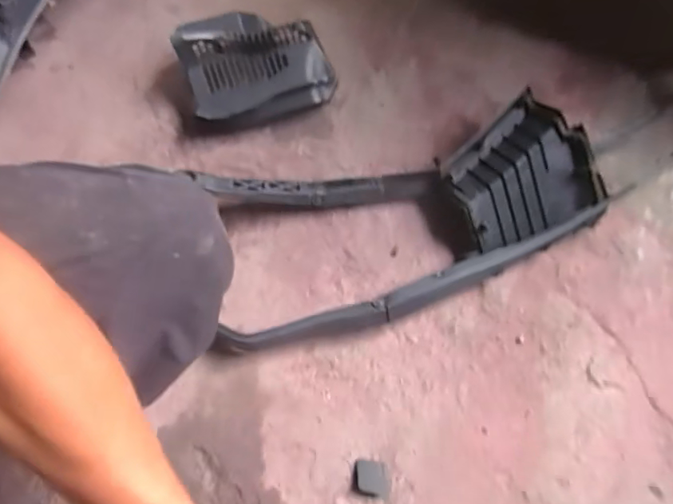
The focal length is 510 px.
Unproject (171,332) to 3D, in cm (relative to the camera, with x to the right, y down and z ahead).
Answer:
(-12.7, 6.2, 38.9)

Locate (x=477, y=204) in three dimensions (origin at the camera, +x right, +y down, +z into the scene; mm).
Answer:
(171, -57, 611)

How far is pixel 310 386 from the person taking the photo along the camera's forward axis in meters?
0.598

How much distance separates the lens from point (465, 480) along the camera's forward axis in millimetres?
575

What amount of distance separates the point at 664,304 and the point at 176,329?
593 millimetres

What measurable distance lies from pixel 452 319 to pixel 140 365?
0.383 m

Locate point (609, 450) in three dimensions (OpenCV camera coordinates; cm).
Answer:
(31.5, 22.9, 58.4)

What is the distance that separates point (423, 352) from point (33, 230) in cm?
43.8

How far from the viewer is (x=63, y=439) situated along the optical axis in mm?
285

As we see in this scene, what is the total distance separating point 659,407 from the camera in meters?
0.604

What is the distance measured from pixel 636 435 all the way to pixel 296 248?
1.511 ft

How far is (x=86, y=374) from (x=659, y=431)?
621 millimetres

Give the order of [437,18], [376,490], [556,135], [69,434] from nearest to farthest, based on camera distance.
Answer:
[69,434] → [376,490] → [556,135] → [437,18]

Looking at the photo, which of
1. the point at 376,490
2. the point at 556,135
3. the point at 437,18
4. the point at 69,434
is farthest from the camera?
the point at 437,18

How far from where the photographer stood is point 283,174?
0.672 metres

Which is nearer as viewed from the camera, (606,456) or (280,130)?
(606,456)

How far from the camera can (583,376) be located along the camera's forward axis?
1.999ft

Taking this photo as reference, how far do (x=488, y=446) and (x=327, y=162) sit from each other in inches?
15.89

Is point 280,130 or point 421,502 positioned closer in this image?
point 421,502

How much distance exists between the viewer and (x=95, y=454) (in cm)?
29.5

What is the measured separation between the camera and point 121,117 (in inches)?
26.99

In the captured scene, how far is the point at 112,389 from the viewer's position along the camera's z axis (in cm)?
31.1

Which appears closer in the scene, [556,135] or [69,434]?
[69,434]
